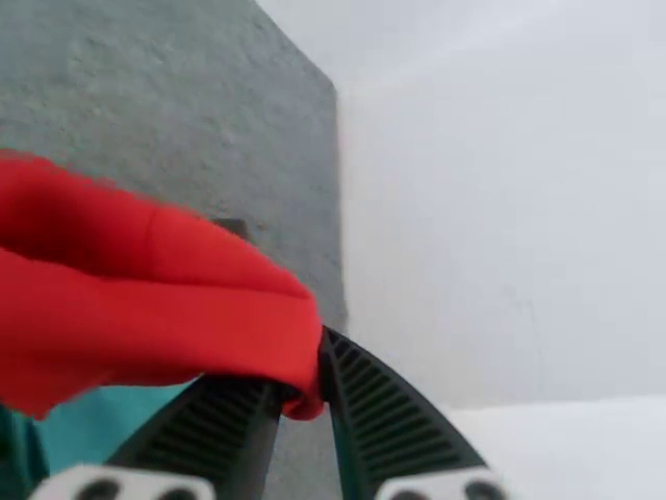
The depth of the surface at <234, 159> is forty-one centimetres.
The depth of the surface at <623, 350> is thirty-seven centimetres.
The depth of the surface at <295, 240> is forty-six centimetres.
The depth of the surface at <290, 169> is forty-eight centimetres.
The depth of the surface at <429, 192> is forty-nine centimetres.
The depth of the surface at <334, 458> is forty-five centimetres.
